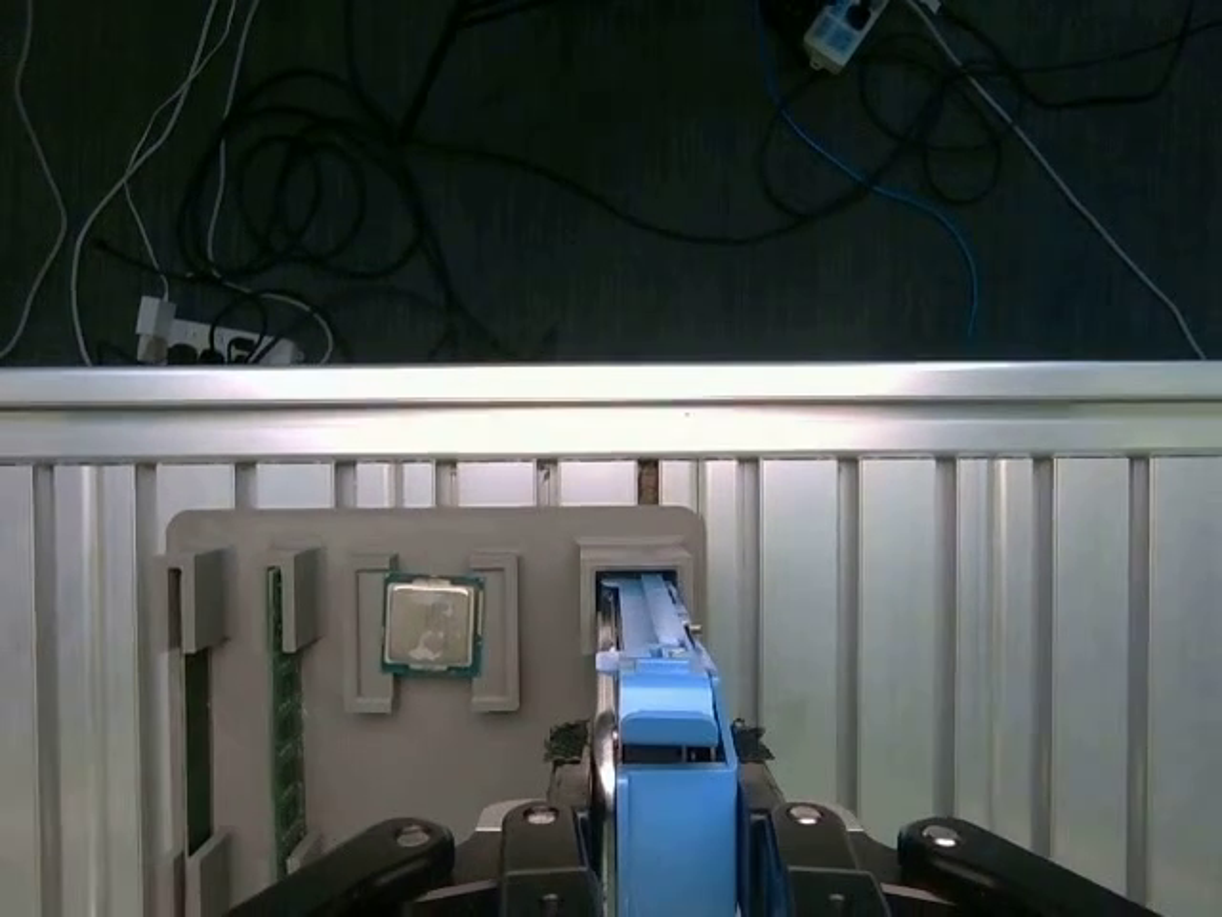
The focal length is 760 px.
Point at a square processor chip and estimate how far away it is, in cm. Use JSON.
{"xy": [430, 616], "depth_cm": 27.8}
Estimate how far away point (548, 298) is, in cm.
111.0
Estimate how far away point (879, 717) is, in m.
0.302
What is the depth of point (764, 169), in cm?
111.7
